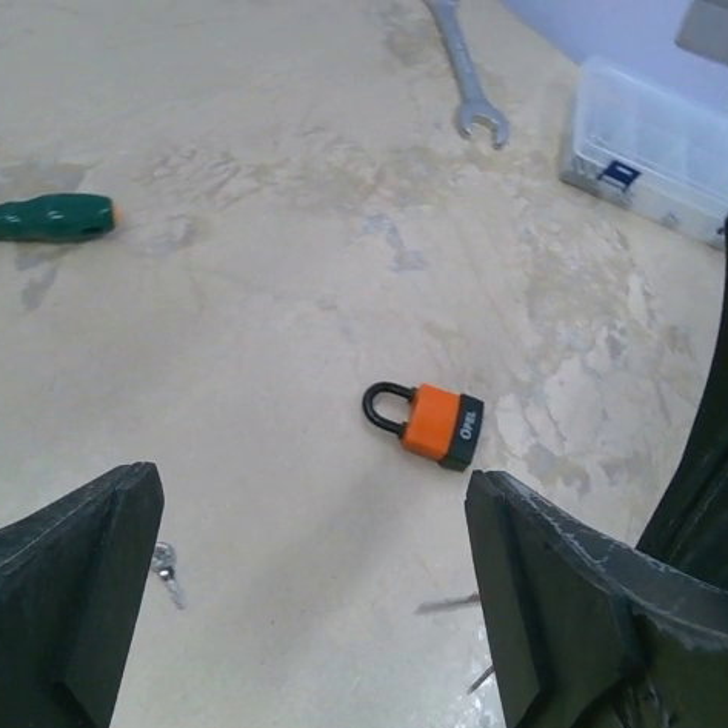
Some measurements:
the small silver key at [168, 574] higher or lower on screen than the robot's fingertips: lower
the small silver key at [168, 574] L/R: left
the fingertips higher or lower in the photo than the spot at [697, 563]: higher
